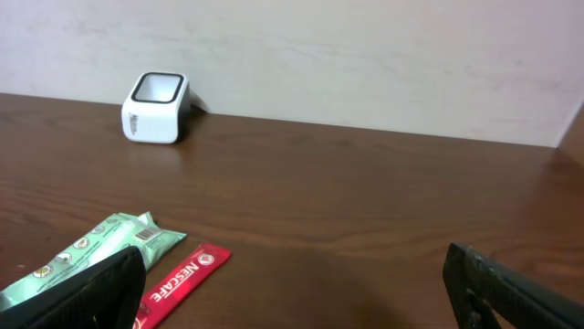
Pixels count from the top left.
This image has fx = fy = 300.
**Question:** Please verify whether the lens is less than 13 cm from pixel (401, 305). Answer yes or no.
**Answer:** no

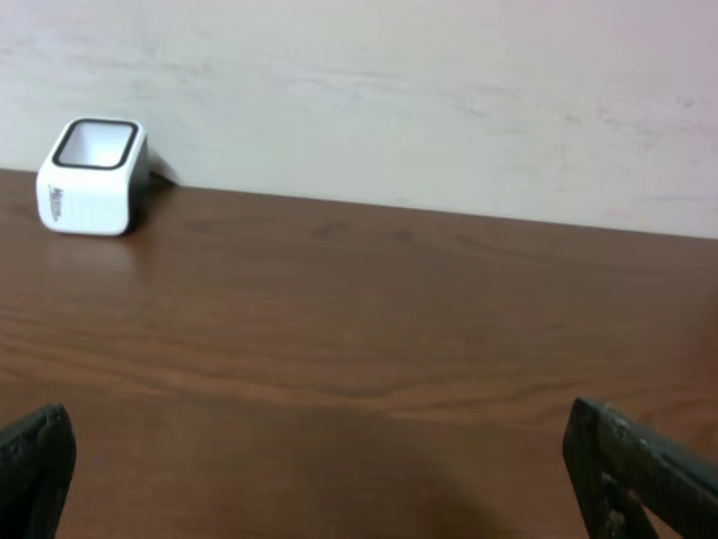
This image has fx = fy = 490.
**Question:** Please verify whether the lens is less than 40 cm from pixel (584, 72). Answer yes or no.
**Answer:** no

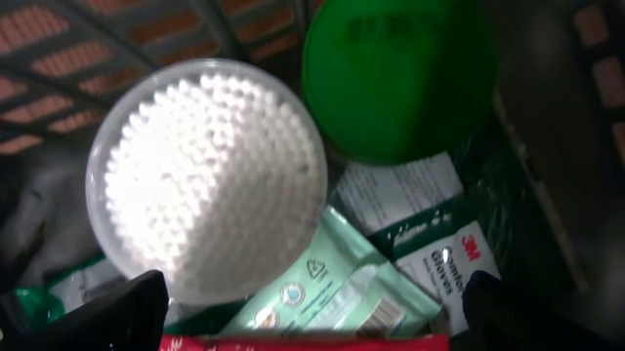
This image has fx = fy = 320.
**Question:** Please verify whether the lens is less than 7.6 cm from pixel (354, 154). Answer yes or no.
**Answer:** no

